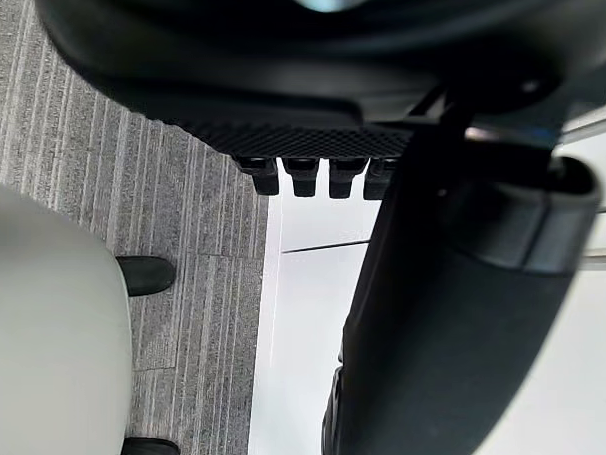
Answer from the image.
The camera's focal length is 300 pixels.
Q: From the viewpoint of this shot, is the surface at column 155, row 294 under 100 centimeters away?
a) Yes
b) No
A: a
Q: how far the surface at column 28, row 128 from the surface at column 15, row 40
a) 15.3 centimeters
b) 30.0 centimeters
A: a
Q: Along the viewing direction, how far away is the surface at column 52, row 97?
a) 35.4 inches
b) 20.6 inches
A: b
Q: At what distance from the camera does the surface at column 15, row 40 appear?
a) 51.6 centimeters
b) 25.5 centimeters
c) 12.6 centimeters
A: a
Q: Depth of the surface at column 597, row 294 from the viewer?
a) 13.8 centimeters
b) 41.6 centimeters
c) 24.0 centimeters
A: a
